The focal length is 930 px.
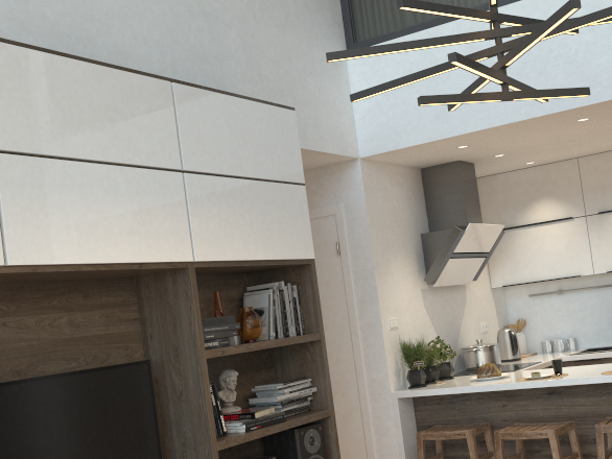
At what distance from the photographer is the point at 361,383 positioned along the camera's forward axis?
20.0ft

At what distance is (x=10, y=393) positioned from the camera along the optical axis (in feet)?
10.6

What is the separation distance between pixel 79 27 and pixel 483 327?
4.52 meters

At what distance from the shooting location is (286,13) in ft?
18.5

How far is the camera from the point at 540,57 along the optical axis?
552 centimetres

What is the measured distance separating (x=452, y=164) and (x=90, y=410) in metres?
3.98

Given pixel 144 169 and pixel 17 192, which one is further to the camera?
pixel 144 169

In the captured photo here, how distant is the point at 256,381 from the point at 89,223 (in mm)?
1616

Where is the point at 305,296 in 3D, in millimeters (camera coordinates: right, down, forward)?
(-3, 350, 4784)

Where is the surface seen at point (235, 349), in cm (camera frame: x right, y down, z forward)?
(-31, 54, 409)

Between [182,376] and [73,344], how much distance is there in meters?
0.49

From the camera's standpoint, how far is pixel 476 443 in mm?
5901

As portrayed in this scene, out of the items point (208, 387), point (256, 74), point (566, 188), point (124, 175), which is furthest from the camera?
point (566, 188)

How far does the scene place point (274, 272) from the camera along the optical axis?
16.0 ft

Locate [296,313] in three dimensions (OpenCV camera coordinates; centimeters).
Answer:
(-5, 43, 475)

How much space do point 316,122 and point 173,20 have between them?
134 centimetres

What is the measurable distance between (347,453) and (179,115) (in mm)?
3038

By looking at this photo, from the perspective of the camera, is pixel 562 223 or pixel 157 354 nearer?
pixel 157 354

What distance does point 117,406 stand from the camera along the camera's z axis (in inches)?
144

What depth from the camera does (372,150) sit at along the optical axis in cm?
609

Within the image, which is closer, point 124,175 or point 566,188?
point 124,175

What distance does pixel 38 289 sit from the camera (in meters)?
3.60

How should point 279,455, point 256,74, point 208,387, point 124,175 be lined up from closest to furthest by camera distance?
point 124,175 → point 208,387 → point 279,455 → point 256,74
